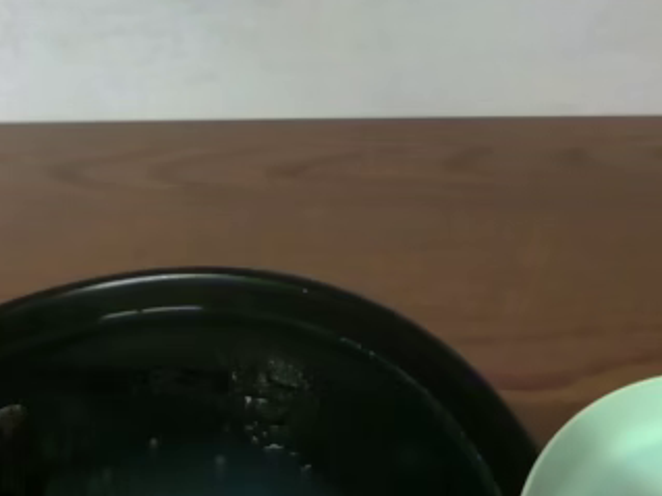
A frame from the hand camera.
> Along the viewing direction, how far away is the spot at pixel [592, 285]? Roughly is fine.
39 cm.
> What's the camera's distance to the spot at pixel [117, 420]? Roughly is fine.
33 cm.
> Is the spot at pixel [237, 50] less than 40 cm out from the lens? Yes or no?
No.
